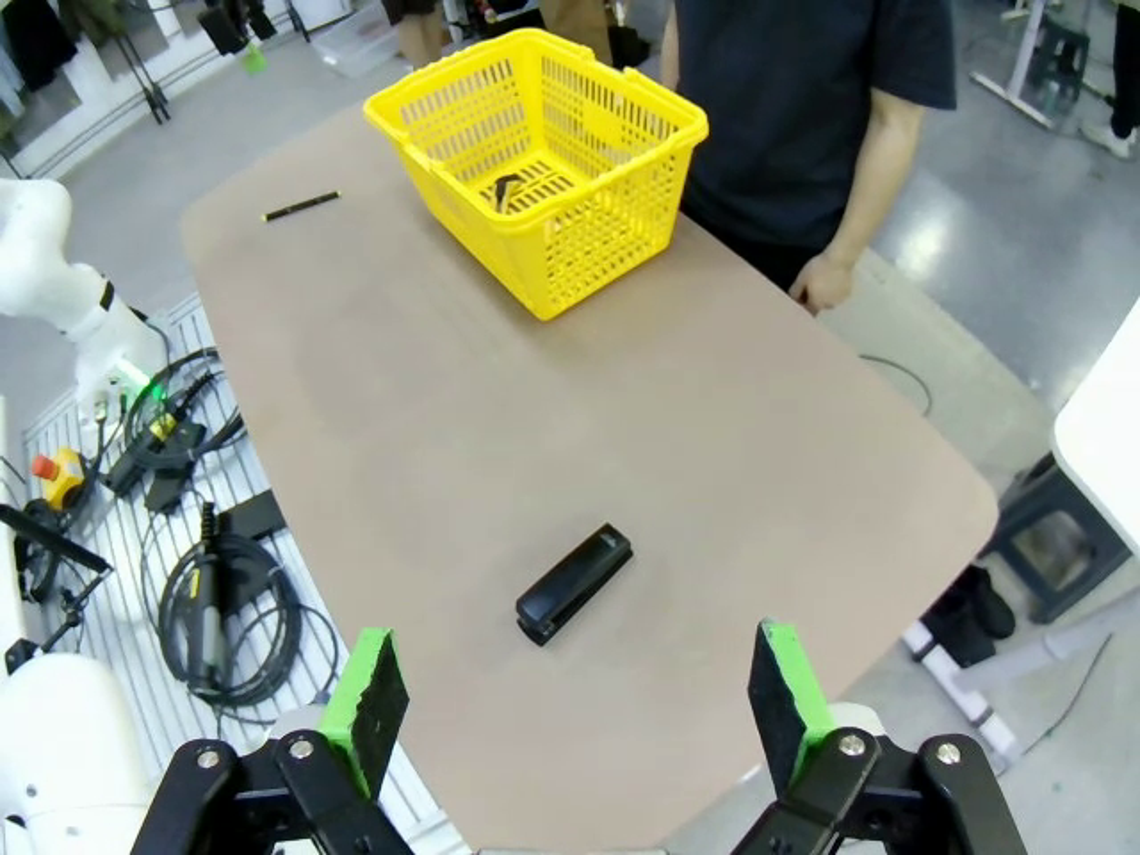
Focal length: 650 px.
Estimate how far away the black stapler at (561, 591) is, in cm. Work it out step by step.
Actual size: about 11.8 cm
Edges: (522, 631), (620, 532)
Size in the image = sqrt((620 - 522)^2 + (631 - 532)^2) = 139 px
Distance = focal length * actual size / size in the image = 650 * 11.8 / 139 = 55.2 cm
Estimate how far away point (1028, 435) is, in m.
1.536
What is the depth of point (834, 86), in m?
0.665
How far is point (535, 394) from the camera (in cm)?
67.6
